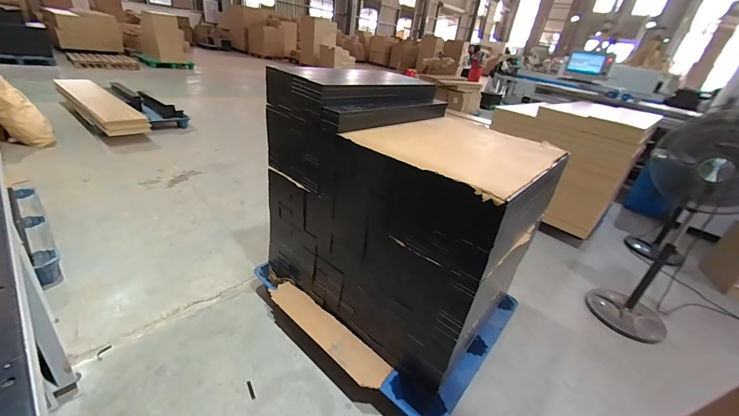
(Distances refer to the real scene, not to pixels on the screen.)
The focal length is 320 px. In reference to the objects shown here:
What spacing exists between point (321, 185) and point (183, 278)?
1121 mm

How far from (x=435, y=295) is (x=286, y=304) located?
29.70 inches

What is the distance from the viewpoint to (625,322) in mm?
1665

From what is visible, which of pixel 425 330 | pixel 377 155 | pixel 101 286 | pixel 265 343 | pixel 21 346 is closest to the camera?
pixel 21 346

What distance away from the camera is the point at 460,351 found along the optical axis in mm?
1366

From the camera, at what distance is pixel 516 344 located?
1.549m

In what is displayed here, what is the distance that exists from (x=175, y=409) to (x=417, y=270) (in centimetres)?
106.4

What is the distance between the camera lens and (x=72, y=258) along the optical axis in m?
1.723

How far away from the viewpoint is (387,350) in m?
1.295

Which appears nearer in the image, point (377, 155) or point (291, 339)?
point (377, 155)

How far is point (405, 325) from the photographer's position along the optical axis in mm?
1185

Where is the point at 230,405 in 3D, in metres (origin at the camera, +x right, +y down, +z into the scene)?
(-0.543, 0.771, 1.235)

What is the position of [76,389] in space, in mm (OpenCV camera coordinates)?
(-1110, 686, 1198)

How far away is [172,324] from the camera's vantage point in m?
1.511

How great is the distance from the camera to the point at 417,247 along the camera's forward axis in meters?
1.035

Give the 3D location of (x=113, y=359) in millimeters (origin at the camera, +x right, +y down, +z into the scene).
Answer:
(-1083, 640, 1338)

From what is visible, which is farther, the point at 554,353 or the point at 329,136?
the point at 554,353

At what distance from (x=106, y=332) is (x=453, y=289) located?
60.83 inches

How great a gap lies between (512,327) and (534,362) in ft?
0.568

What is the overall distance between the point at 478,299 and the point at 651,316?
0.953m

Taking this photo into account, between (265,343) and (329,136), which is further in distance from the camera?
(265,343)

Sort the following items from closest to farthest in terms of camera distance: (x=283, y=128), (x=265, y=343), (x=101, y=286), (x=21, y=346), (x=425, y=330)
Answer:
(x=21, y=346) < (x=425, y=330) < (x=283, y=128) < (x=265, y=343) < (x=101, y=286)

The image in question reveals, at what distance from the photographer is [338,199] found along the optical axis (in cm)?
124.0
